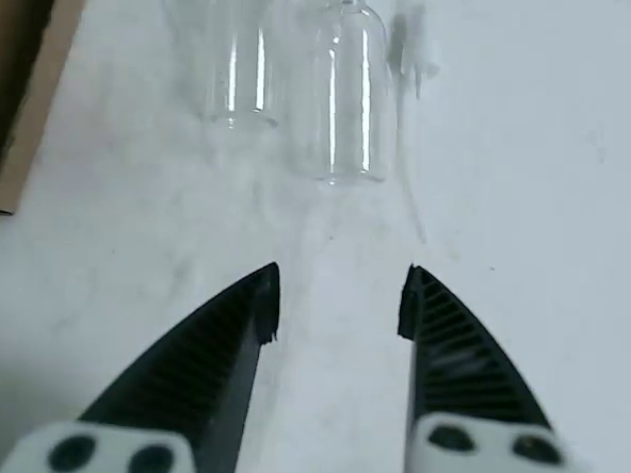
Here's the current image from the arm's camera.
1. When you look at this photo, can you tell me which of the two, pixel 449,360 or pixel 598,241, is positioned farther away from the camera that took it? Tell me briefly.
Pixel 598,241, by depth.
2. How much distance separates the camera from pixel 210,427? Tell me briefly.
Depth: 0.084 m.
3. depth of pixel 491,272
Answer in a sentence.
The depth is 0.313 m.
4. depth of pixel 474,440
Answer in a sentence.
That's 0.076 m.
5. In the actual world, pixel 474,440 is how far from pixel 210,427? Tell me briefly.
Roughly 0.044 m in a straight line.
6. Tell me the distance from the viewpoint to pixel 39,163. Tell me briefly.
Roughly 0.245 m.
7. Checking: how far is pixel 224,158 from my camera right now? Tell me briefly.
Looks like 0.271 m.
